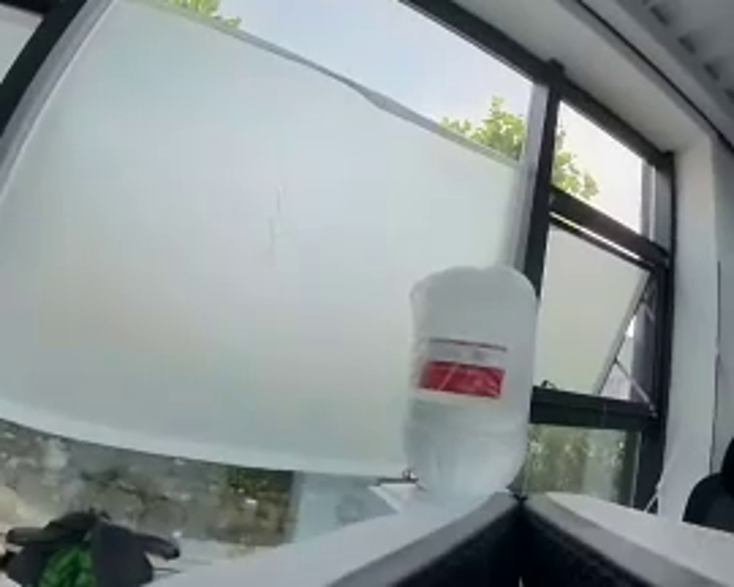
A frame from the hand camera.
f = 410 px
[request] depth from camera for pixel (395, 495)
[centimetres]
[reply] approximately 78.0 centimetres
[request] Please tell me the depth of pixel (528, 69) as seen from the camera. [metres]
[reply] approximately 1.612 metres
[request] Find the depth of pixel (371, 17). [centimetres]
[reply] approximately 144.9 centimetres
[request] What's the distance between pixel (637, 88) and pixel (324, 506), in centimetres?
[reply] approximately 219.8 centimetres
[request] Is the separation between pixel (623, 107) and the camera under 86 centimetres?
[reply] nope
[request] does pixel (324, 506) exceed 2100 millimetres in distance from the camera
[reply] nope
